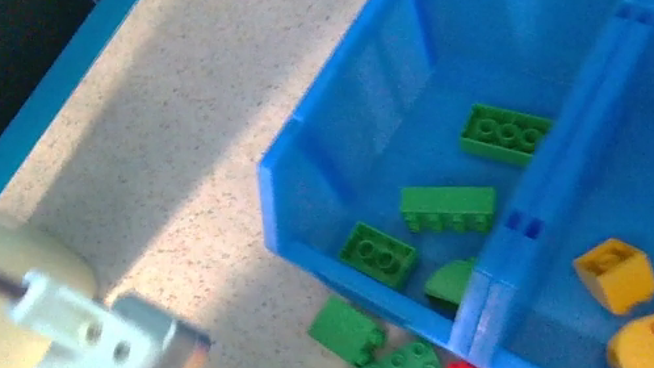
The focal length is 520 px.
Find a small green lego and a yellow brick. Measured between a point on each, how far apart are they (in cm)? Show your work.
Small green lego: pixel (503, 136), depth ≈ 37.5 cm
Yellow brick: pixel (613, 271), depth ≈ 30.7 cm
Offset in the image plane ≈ 10.6 cm
Depth offset = 37.5 − 30.7 = 6.8 cm
Distance = √(offset in the image plane² + depth offset²) = √(10.6² + 6.8²) = 12.6 cm
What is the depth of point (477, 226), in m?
0.35
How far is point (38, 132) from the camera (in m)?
0.54
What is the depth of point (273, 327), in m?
0.39
